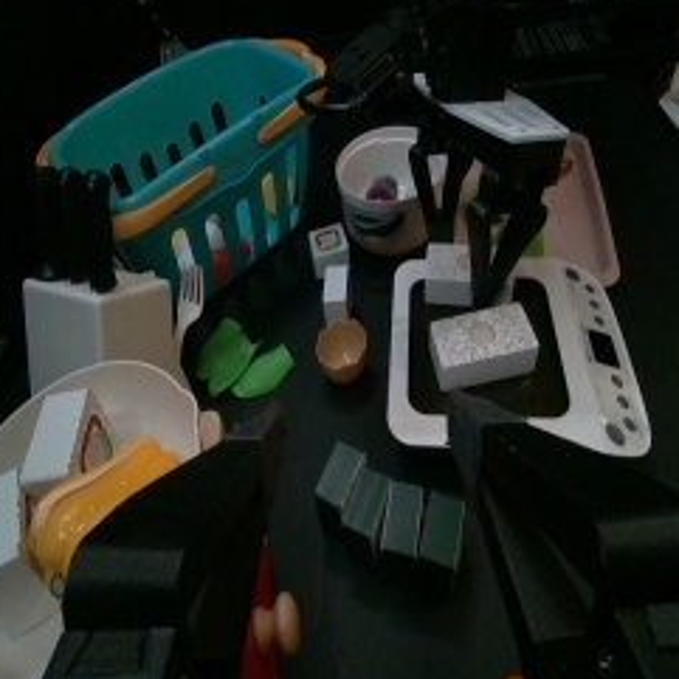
the point at 302,347 depth value: 15.3 inches.
the point at 356,409 range from camera: 13.6 inches.
the point at 370,525 depth estimate: 10.2 inches.
the point at 63,178 range from camera: 10.4 inches.
the point at 162,257/the point at 283,291 farther from lens: The point at 283,291.
